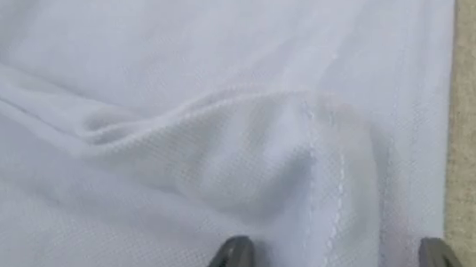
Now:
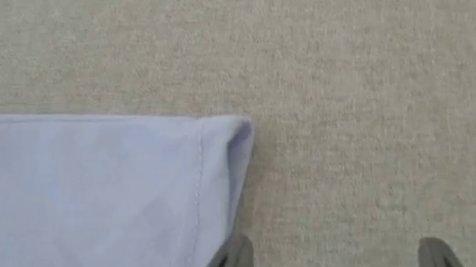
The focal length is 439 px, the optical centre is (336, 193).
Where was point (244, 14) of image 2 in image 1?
out of view
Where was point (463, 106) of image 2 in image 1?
out of view
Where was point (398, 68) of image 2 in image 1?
out of view
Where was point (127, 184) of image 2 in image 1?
out of view
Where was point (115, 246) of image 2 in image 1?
[257, 7]
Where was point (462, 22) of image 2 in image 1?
out of view
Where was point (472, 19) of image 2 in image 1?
out of view
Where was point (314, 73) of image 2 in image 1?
out of view
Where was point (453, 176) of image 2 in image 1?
out of view
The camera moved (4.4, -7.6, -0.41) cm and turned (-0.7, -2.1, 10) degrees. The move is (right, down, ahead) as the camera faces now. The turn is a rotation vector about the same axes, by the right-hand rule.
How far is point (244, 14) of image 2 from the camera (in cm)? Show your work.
Match in image 1: out of view, so can't triangulate
Depth by eye ≈ 19.8 cm
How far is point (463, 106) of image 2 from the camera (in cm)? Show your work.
Match in image 1: out of view, so can't triangulate
Depth by eye ≈ 16.3 cm
